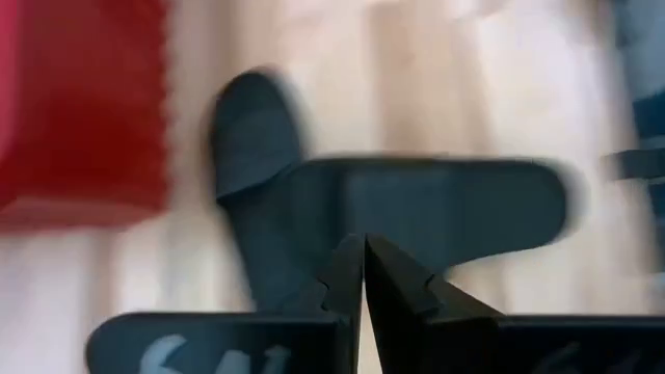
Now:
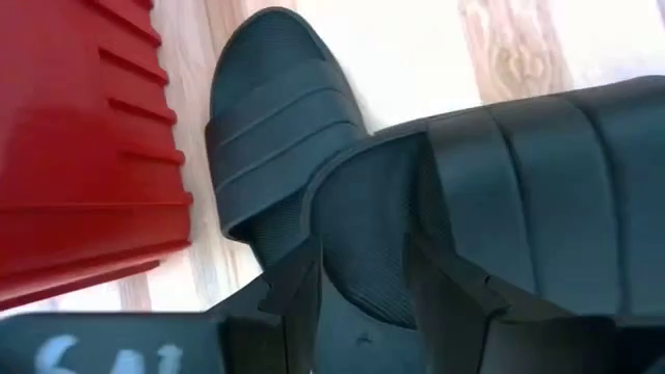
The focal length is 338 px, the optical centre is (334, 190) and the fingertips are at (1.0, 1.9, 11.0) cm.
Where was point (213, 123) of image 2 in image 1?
[217, 131]
